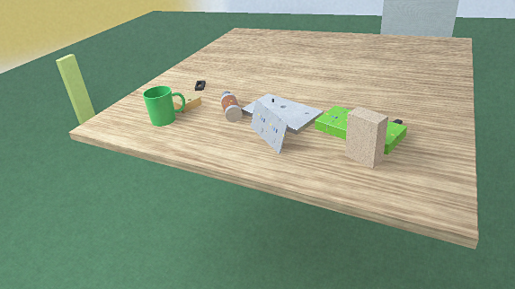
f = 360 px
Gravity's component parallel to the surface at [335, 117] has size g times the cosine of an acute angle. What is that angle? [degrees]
90
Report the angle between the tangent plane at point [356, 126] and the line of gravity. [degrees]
0
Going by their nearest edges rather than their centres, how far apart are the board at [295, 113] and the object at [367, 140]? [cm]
15
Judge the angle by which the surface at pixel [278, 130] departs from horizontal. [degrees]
72
